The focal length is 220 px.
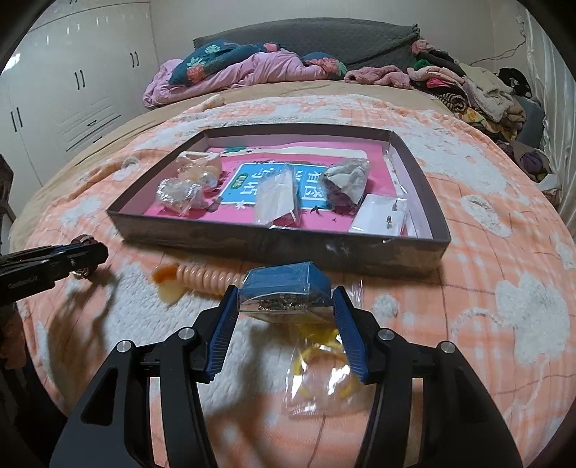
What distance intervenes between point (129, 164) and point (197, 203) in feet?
0.968

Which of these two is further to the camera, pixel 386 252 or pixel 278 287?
pixel 386 252

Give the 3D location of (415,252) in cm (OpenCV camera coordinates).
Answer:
(8.1, 1.0, 12.1)

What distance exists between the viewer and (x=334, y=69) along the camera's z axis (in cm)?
110.9

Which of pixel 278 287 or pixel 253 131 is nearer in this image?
pixel 278 287

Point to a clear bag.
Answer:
(320, 371)

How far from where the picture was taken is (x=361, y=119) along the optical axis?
0.436 m

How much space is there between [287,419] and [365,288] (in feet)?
0.324

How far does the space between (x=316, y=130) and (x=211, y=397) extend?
330mm

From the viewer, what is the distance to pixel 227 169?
0.273 metres

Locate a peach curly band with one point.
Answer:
(205, 279)

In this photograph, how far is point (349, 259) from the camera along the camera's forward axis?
13.7 centimetres

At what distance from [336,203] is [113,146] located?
0.875 metres

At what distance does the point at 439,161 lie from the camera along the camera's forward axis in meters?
0.274

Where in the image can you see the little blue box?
(284, 288)

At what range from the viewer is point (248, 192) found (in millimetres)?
226

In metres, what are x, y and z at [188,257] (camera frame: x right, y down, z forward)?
(-0.082, 0.017, 0.173)

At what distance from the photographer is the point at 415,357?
6.3 cm

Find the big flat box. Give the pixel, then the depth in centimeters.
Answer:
(281, 248), 14.5 centimeters

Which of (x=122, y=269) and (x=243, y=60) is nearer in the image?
(x=122, y=269)

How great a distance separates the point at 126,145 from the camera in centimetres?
54.8
